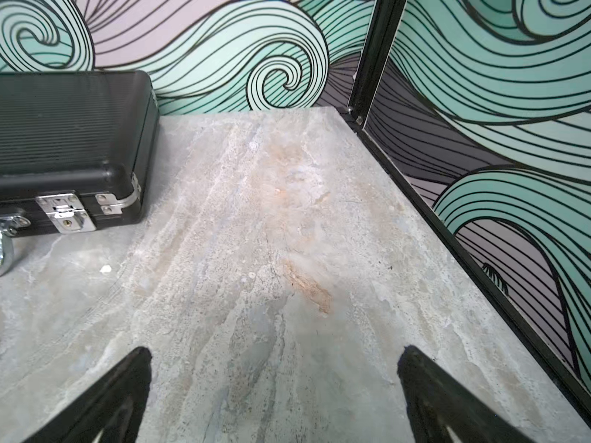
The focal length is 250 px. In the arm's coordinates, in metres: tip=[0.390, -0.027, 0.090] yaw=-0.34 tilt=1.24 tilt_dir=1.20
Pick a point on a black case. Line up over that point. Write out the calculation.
Black case: at (12, 137)
Where the gripper would land: (258, 407)
Offset right in the picture ≈ -0.216 m
Offset up in the picture ≈ 0.158 m
Picture right, in the arm's axes = (cos(yaw), sin(yaw)) = (cos(-0.34), sin(-0.34)) = (0.943, -0.333)
Picture up, in the arm's axes = (-sin(yaw), cos(yaw)) = (0.333, 0.943)
Move = offset right × picture right + offset up × picture up = -0.216 × (0.943, -0.333) + 0.158 × (0.333, 0.943) = (-0.151, 0.221) m
Goal = tip + move = (0.390, -0.027) + (-0.151, 0.221) = (0.239, 0.194) m
Distance to move = √((-0.151)² + 0.221²) = 0.268 m
Lined up already (within 0.02 m)? 0.268 ≥ 0.02, so no
